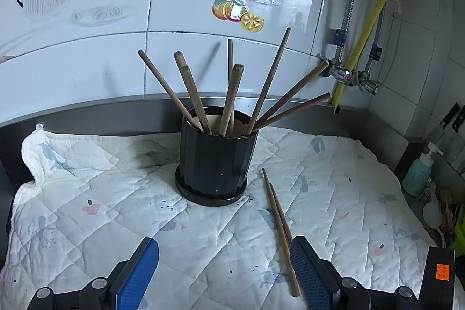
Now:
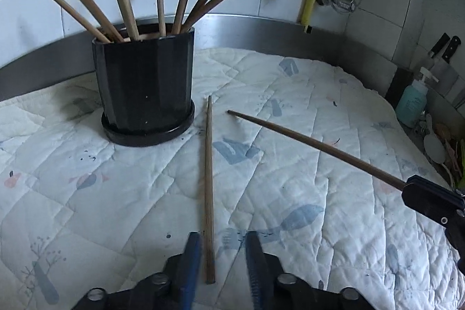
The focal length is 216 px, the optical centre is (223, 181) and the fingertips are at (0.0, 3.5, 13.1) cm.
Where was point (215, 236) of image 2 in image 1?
[259, 274]
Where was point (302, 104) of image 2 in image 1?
[324, 180]
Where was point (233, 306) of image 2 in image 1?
out of view
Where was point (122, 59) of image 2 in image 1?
[210, 146]
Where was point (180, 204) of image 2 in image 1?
[238, 252]
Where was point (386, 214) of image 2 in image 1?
[374, 270]
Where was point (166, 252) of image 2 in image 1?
[229, 281]
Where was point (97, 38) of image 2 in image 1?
[191, 124]
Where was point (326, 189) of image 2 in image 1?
[332, 250]
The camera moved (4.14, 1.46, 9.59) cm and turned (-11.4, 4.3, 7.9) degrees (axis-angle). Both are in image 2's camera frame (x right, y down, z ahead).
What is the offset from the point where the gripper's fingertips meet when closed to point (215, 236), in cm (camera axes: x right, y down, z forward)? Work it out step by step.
Same point in image 1: (259, 274)
Lens distortion: too large to triangulate
Estimated depth ≈ 15.6 cm
Right of the camera = (x − centre x) × depth / focal length = (215 − 223) × 15.6 / 216 = -0.6 cm
Down from the camera = (y − centre y) × depth / focal length = (236 − 181) × 15.6 / 216 = 4.0 cm
Offset = (right, down, depth) − fingertips = (-0.6, 4.0, 15.6) − (0.0, 3.5, 13.1) = (-0.6, 0.5, 2.5) cm
Is that point where the fingertips would close? no
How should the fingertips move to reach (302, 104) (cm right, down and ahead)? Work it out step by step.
Same point in image 1: (324, 180)
Lens distortion: too large to triangulate
Estimated depth ≈ 30.9 cm
Right of the camera ≈ 12.5 cm
Down from the camera ≈ -12.2 cm
Offset = (right, down, depth) − fingertips = (12.5, -12.2, 30.9) − (0.0, 3.5, 13.1) = (12.5, -15.7, 17.8) cm
Is that point where the fingertips would close? no
